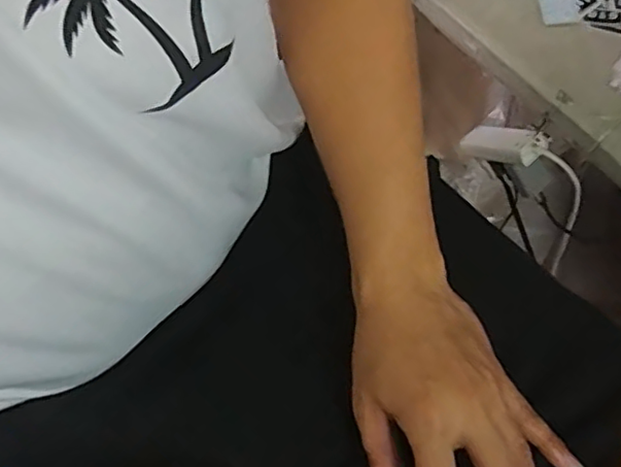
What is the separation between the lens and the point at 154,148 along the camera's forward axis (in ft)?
0.86

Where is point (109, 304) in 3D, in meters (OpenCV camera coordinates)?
(-0.098, 0.035, 0.335)

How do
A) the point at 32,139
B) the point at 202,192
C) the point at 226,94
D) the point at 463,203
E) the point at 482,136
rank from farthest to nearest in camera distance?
the point at 482,136 → the point at 463,203 → the point at 202,192 → the point at 226,94 → the point at 32,139

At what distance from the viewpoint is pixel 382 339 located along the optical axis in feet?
1.16

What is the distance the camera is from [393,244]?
1.178ft

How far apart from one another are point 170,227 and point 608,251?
1124 millimetres

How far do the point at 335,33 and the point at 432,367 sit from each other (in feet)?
0.62

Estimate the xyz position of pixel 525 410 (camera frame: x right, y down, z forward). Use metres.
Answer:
(0.130, 0.106, 0.365)

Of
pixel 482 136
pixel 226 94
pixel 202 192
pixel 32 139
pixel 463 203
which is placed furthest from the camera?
pixel 482 136

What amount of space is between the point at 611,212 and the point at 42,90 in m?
1.19

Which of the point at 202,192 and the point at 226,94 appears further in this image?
the point at 202,192

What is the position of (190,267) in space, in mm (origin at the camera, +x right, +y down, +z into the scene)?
(-67, 19, 374)

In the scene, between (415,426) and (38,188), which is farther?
(415,426)

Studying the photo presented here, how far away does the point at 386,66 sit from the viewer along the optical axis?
343 millimetres

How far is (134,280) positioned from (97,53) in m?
0.15

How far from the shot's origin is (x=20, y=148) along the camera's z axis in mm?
219

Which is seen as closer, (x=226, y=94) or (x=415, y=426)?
(x=226, y=94)

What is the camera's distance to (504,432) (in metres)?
0.34

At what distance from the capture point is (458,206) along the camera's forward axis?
435 millimetres

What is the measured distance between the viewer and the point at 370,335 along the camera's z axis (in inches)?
14.29

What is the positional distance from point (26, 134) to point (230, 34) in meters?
0.09

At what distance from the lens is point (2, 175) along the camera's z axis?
0.732ft

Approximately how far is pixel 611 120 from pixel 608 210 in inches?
27.23
